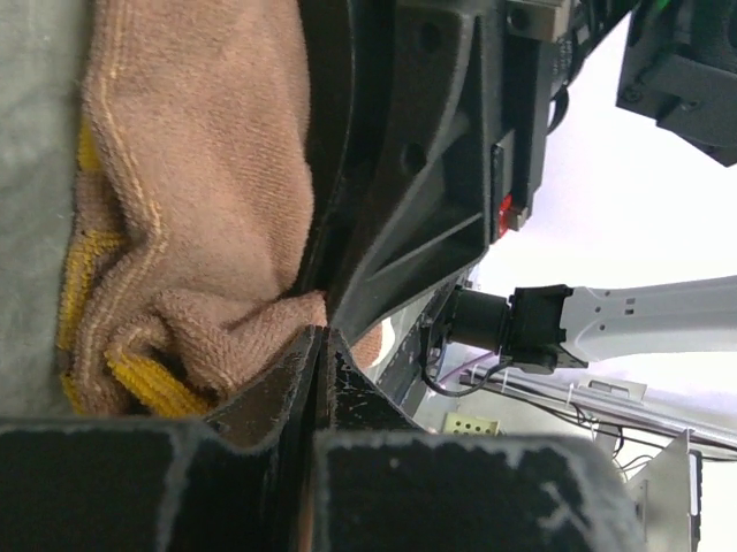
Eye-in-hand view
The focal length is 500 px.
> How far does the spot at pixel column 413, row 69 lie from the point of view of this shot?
Approximately 0.134 m
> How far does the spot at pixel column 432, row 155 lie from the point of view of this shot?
Approximately 0.143 m
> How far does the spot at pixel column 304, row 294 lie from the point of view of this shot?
Approximately 0.162 m
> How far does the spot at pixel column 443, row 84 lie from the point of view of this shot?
Approximately 0.132 m
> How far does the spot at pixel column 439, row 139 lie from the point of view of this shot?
Approximately 0.140 m
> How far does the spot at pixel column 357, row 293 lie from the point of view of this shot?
Approximately 0.167 m
